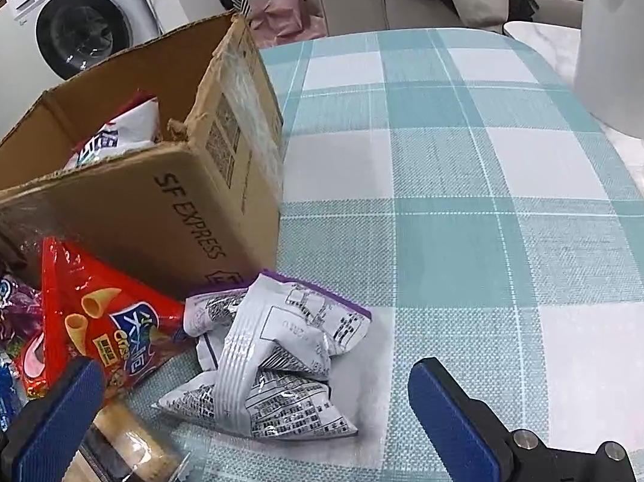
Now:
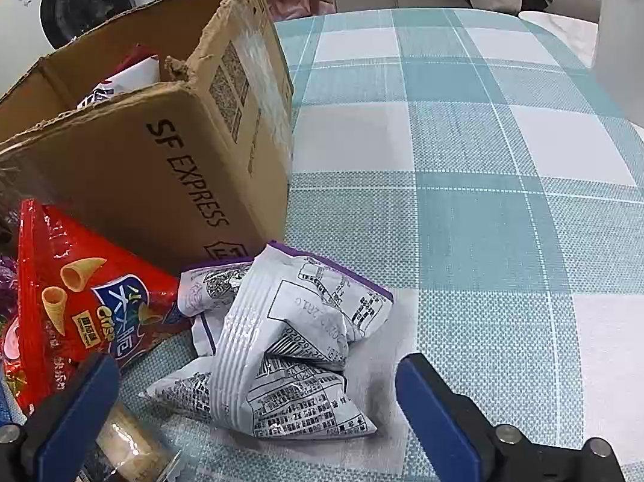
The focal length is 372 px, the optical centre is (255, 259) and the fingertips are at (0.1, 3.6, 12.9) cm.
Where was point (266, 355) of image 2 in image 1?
[260, 368]
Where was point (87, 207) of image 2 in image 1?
[100, 242]
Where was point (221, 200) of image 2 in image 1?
[219, 237]
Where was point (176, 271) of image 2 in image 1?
[181, 297]
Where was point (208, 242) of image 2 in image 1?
[209, 271]
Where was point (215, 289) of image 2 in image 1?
[216, 314]
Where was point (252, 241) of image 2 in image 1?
[246, 271]
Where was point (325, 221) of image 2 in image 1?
[312, 247]
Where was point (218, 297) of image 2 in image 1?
[218, 321]
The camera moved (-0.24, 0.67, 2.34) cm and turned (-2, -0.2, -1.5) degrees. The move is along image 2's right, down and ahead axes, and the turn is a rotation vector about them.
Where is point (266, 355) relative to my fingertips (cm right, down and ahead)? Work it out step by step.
In image 1: (260, 368)
Lens distortion: small
Without the rotation = (260, 368) rotated by (2, 0.2, 1.5) degrees = (259, 354)
Disparity in x = 259 - 266 = -7 px, too small to triangulate
Depth by eye ~ 12.4 cm
Right of the camera = (x - centre x) * depth / focal length = (266 - 255) * 12.4 / 372 = 0.4 cm
Down from the camera = (y - centre y) * depth / focal length = (355 - 259) * 12.4 / 372 = 3.2 cm
Offset = (right, down, depth) - fingertips = (0.4, 3.2, 12.4) - (0.1, 3.6, 12.9) = (0.3, -0.4, -0.5) cm
Would the fingertips close on that exact spot? yes
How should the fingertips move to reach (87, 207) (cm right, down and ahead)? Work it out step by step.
In image 1: (100, 242)
Lens distortion: too large to triangulate
Depth by eye ~ 15.3 cm
Right of the camera ~ -7.5 cm
Down from the camera ~ -2.3 cm
Offset = (right, down, depth) - fingertips = (-7.5, -2.3, 15.3) - (0.1, 3.6, 12.9) = (-7.6, -5.9, 2.4) cm
Would the fingertips close on that exact spot? no
